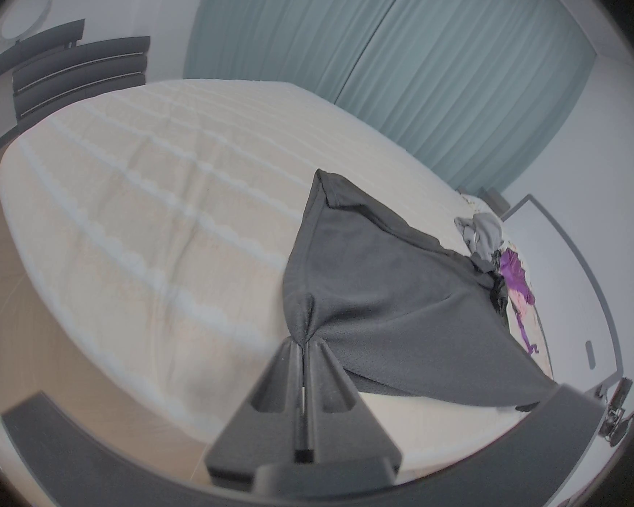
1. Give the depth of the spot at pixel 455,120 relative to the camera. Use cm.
108.1 centimeters
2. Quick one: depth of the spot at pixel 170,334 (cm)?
10.7 centimeters
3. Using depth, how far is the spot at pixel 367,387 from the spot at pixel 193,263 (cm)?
18.4 centimeters
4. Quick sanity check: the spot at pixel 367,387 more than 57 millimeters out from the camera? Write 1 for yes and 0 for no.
1
